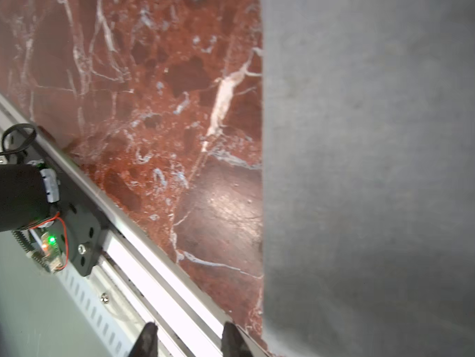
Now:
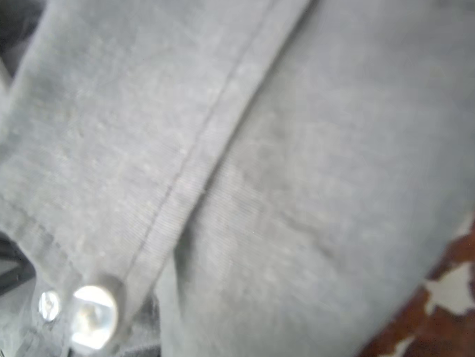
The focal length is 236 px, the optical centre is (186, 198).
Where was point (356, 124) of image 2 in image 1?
out of view
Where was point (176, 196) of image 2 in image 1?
out of view
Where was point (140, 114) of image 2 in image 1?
out of view
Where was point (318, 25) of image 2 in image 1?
out of view
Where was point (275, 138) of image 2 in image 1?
out of view
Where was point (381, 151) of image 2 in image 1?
out of view
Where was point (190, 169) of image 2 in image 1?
out of view
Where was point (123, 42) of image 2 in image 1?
out of view
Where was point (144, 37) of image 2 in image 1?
out of view
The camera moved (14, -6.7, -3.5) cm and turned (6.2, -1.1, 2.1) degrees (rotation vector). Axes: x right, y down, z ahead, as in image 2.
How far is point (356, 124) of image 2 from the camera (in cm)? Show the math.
In image 1: out of view, so can't triangulate
Estimated depth ≈ 5.9 cm
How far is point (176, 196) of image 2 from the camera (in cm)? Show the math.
In image 1: out of view, so can't triangulate
Estimated depth ≈ 6.8 cm
